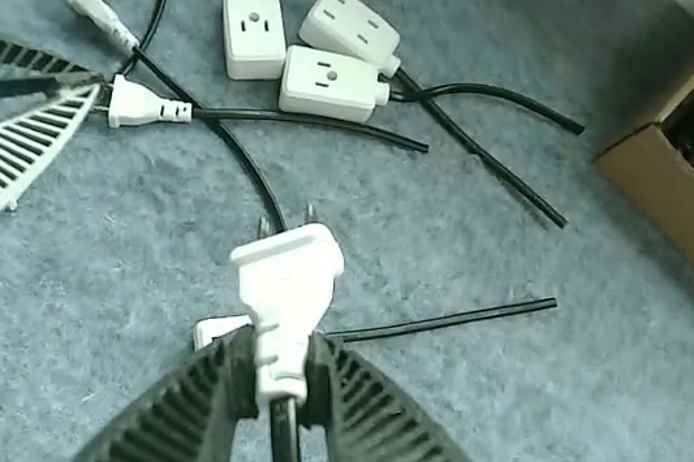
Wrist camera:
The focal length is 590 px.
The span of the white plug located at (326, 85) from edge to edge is 3 centimeters.
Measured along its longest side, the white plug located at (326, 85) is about 6 centimeters.
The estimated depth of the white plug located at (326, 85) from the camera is 30 centimeters.
